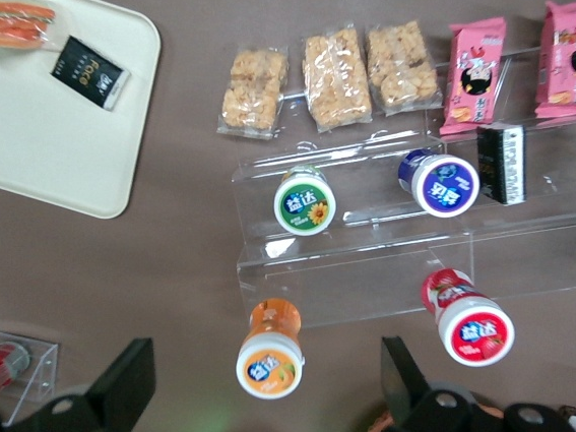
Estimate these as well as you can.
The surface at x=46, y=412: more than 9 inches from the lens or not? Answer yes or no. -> No
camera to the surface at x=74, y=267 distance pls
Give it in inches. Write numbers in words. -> Twenty-two inches
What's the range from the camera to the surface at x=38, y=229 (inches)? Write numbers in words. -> Twenty-two inches
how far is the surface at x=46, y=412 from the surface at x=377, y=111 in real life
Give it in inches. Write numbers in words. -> Eighteen inches
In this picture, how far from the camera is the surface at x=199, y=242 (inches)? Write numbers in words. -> Twenty-one inches
